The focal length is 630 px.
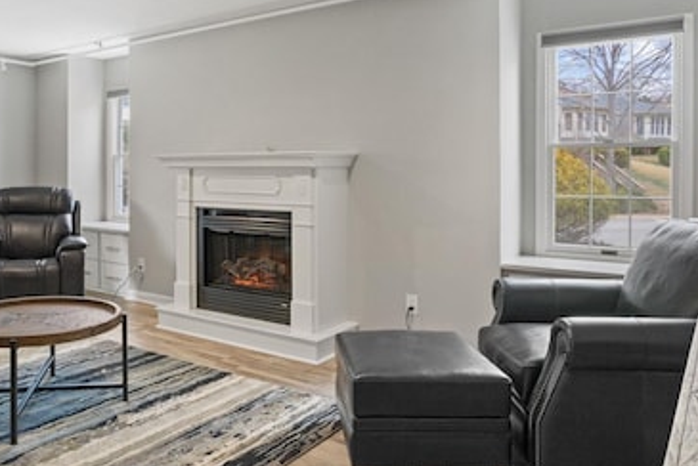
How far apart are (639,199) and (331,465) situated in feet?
7.85

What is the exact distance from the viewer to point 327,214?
157 inches

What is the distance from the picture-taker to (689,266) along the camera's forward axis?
8.26ft

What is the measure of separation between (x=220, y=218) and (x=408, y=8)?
1.87 meters

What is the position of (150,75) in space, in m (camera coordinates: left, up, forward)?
(1.68, 1.33, 5.04)

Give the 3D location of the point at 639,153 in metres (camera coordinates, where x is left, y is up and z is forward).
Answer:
(-1.63, 0.47, 3.78)

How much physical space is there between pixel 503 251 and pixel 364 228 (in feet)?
2.90

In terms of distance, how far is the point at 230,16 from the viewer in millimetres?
4430

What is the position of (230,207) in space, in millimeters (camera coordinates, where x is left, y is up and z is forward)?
(819, 181, 4227)

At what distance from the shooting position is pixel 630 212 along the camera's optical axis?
384 cm

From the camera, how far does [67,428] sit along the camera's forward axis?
273 centimetres

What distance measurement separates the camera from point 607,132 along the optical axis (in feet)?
12.6

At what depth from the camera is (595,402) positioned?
220cm

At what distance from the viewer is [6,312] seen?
2987 mm

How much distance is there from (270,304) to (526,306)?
1737 mm

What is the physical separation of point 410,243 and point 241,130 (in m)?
1.55

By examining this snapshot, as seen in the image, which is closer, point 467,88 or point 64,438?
point 64,438

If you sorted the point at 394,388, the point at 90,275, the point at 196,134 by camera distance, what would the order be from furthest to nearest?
the point at 90,275
the point at 196,134
the point at 394,388

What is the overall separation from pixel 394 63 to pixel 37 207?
9.84ft

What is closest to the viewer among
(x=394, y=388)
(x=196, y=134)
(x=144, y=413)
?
(x=394, y=388)

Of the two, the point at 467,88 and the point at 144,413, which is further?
the point at 467,88

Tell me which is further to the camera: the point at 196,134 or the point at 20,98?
the point at 20,98

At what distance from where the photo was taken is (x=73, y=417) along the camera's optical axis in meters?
2.86
